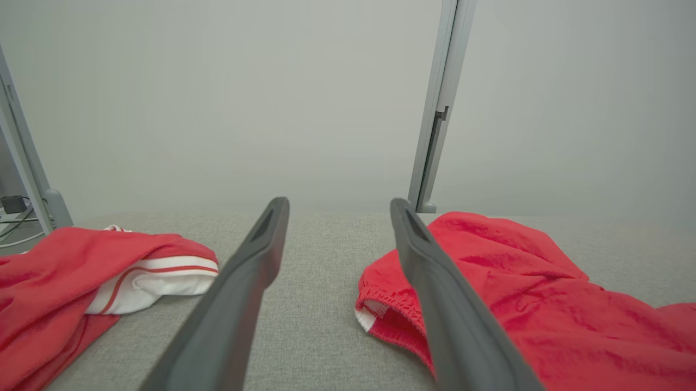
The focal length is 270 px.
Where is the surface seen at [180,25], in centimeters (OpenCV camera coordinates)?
(-34.5, -33.8, 52.9)

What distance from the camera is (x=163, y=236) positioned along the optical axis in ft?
0.808

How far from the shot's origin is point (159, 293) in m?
0.229

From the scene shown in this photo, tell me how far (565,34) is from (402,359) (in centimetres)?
74.7

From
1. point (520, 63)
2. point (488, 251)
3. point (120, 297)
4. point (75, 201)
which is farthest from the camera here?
point (75, 201)

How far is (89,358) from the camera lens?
0.189 m

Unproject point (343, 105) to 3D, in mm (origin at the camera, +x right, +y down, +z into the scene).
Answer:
(-12, -194, 617)

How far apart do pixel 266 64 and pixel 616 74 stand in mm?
823

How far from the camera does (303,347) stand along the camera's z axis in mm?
209

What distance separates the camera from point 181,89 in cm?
58.1

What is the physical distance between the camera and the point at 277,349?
0.678ft

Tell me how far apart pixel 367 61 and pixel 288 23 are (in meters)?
0.181

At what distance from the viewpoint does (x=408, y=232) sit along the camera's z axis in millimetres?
85

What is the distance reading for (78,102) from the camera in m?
0.578

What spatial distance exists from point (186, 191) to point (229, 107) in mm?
257

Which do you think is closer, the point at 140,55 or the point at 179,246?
the point at 179,246

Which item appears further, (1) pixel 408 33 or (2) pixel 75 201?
(2) pixel 75 201

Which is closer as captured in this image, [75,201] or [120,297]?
[120,297]

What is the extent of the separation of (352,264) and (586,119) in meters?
0.743

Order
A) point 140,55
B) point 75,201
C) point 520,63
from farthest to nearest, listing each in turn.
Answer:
point 75,201 > point 520,63 > point 140,55

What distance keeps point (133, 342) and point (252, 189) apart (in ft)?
1.677

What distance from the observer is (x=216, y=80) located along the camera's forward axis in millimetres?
579

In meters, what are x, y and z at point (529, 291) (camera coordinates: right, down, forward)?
(0.183, 0.104, 0.265)
